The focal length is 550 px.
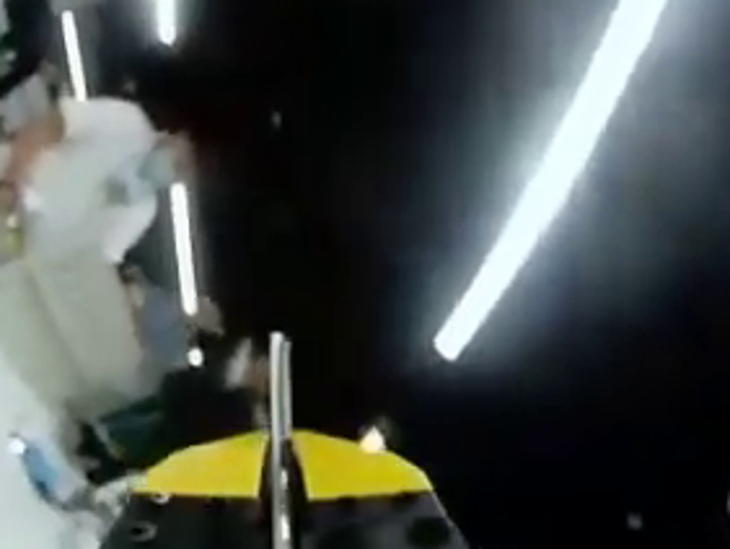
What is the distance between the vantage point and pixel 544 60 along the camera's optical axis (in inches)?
87.21

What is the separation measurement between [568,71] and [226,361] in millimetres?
1913

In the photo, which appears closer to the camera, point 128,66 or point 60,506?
point 60,506

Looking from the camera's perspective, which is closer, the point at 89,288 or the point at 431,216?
the point at 89,288

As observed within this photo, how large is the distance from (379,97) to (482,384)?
1.911m

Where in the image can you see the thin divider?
(280, 501)

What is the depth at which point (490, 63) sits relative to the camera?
2413 millimetres

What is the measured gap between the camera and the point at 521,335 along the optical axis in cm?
310.7

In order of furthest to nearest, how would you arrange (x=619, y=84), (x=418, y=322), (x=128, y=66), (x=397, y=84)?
(x=128, y=66) → (x=418, y=322) → (x=397, y=84) → (x=619, y=84)

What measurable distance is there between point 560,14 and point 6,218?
2.227 m

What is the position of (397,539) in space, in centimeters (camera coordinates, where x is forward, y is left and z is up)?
(7.3, -0.6, -3.9)

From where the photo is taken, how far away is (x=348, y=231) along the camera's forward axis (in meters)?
3.723

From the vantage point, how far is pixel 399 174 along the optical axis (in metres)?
3.176

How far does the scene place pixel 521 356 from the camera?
317.2cm

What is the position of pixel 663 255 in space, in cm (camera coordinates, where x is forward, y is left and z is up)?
(229.1, -139.8, 4.3)

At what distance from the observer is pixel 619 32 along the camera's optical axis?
148.0cm

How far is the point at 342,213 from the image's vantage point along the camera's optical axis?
144.45 inches

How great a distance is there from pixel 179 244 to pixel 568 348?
143.44 inches
